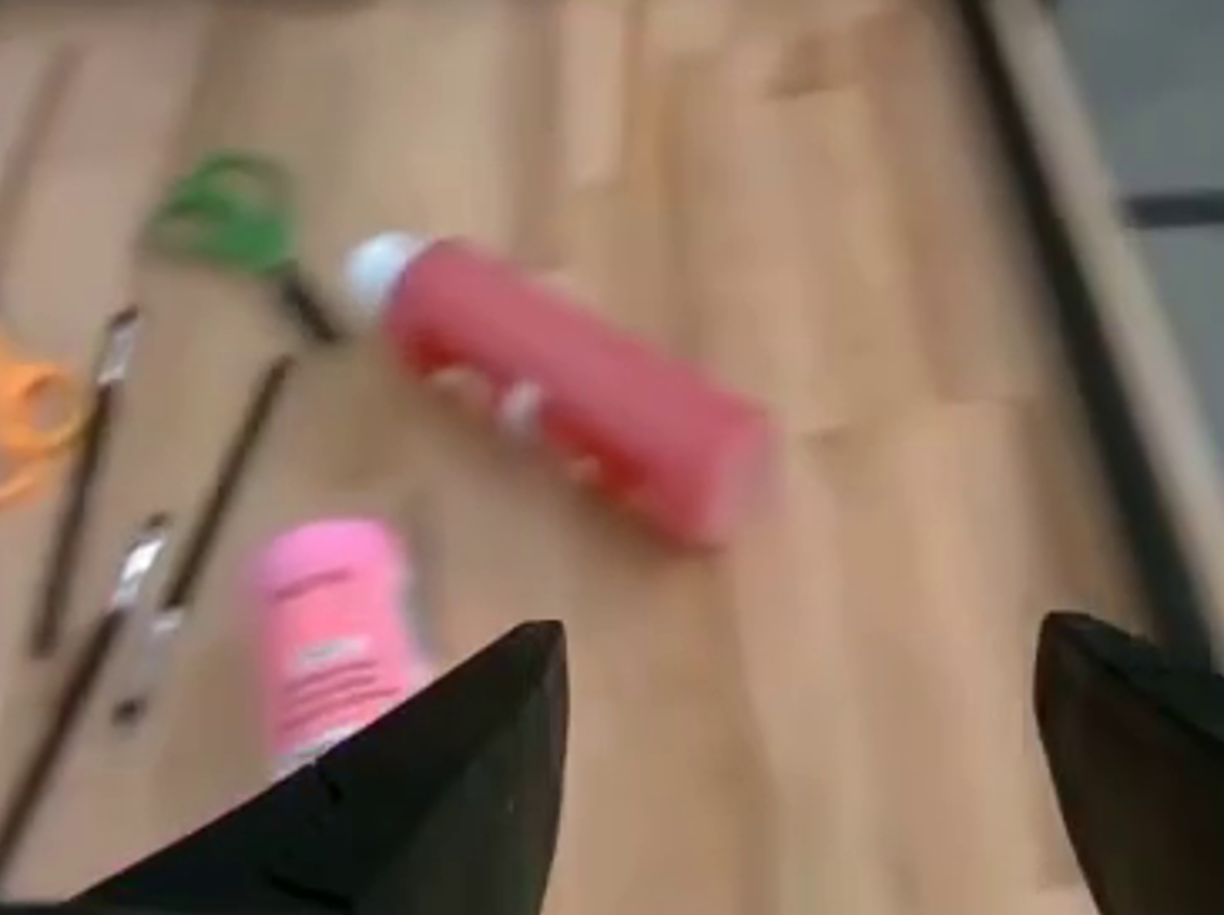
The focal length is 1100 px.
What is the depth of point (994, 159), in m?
0.477
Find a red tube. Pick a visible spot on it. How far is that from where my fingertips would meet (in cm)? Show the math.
Where the fingertips would meet: at (829, 685), depth ≈ 10.9 cm
Red tube: at (561, 383), depth ≈ 35.7 cm
Forward = object depth - fingertip depth = 35.7 - 10.9 = 24.8 cm
Right of the fingertips ≈ -6.3 cm
Down from the fingertips ≈ -5.6 cm
Total distance = √(forward² + right² + down²) = √(24.8² + (-6.3)² + (-5.6)²) = 26.2 cm
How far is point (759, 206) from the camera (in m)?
0.459
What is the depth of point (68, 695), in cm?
34.2
